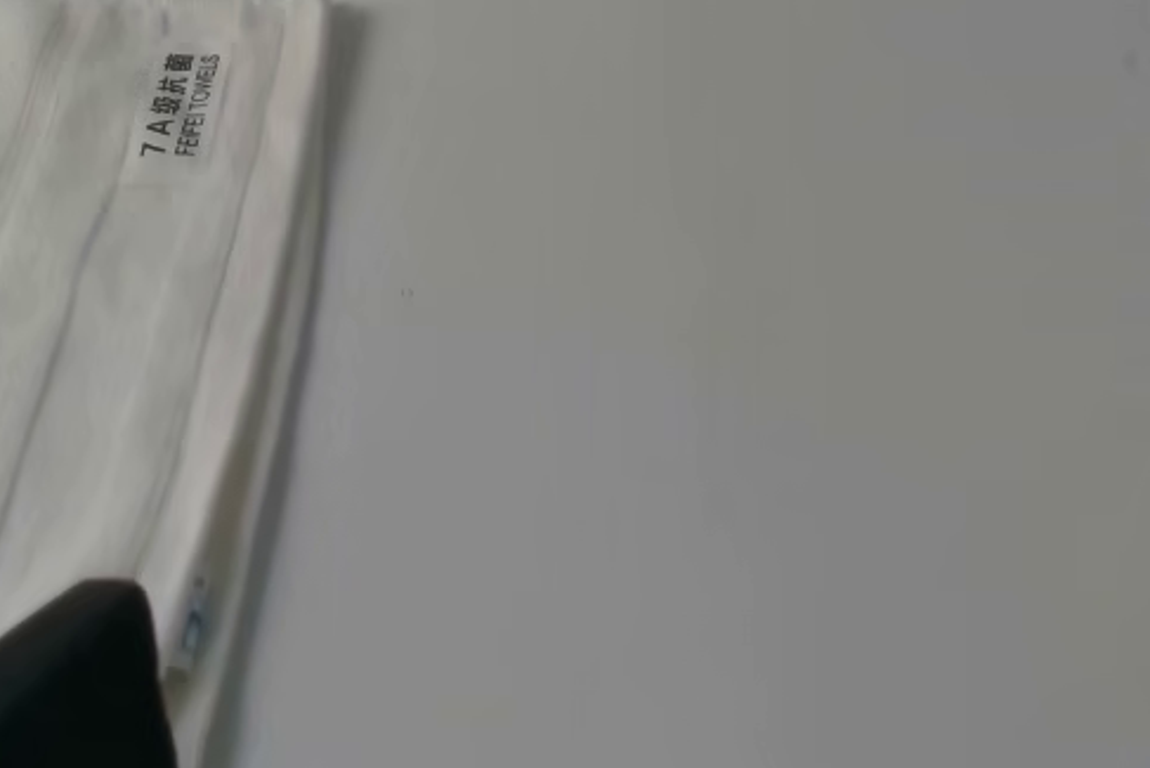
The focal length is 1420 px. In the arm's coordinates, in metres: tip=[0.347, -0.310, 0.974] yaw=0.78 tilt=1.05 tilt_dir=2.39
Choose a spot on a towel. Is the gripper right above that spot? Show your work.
Towel: pixel (74, 275)
Going straight down, the gripper lands: below the picture
Error right in the picture ≈ -0.216 m
Error up in the picture ≈ 0.243 m
Picture right, in the arm's axes = (cos(yaw), sin(yaw)) = (cos(0.78), sin(0.78)) = (0.711, 0.703)
Picture up, in the arm's axes = (-sin(yaw), cos(yaw)) = (-0.703, 0.711)
Move = error right × picture right + error up × picture up = -0.216 × (0.711, 0.703) + 0.243 × (-0.703, 0.711) = (-0.324, 0.021) m
Goal = tip + move = (0.347, -0.310) + (-0.324, 0.021) = (0.023, -0.289) m
Distance to move = √((-0.324)² + 0.021²) = 0.325 m
Lined up (within 0.02 m)? 0.325 ≥ 0.02, so no
